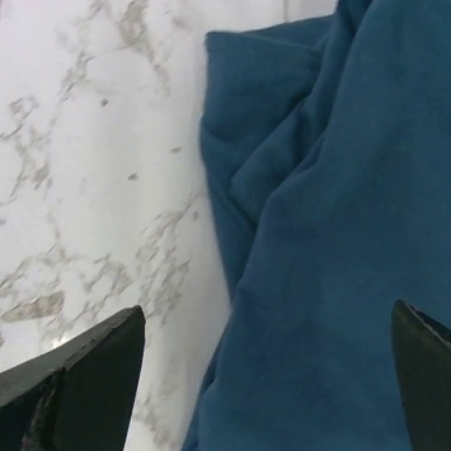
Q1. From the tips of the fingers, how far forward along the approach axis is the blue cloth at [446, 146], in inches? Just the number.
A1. 3.4

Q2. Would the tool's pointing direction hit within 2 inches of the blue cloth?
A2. nope

